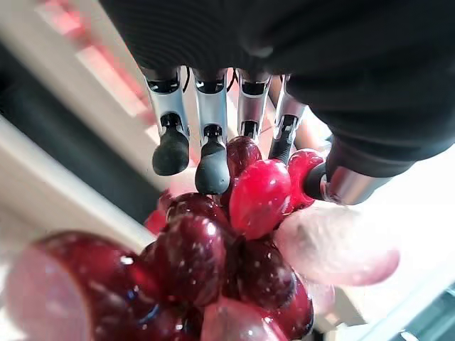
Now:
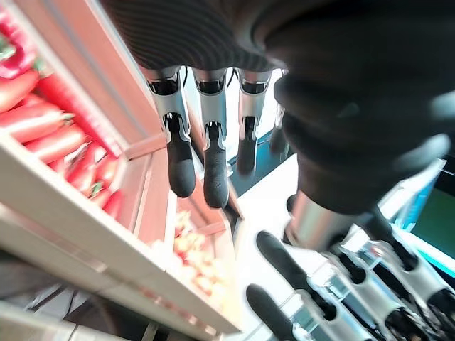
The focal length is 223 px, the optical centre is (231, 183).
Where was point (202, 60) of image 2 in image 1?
on the gripper
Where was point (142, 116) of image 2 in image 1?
hidden
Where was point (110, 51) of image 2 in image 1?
hidden
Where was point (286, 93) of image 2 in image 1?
on the gripper
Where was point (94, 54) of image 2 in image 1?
hidden
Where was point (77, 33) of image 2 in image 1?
hidden
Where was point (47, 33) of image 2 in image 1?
hidden
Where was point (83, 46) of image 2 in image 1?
hidden
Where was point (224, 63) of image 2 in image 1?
on the gripper
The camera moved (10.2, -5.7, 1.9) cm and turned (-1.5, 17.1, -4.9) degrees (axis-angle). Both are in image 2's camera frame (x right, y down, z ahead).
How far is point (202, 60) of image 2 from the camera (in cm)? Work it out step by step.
Same point in image 1: it moves with the camera, so can't triangulate
Estimated depth ≈ 8.0 cm
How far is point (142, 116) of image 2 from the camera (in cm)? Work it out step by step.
Same point in image 1: hidden, so can't triangulate
Estimated depth ≈ 55.1 cm
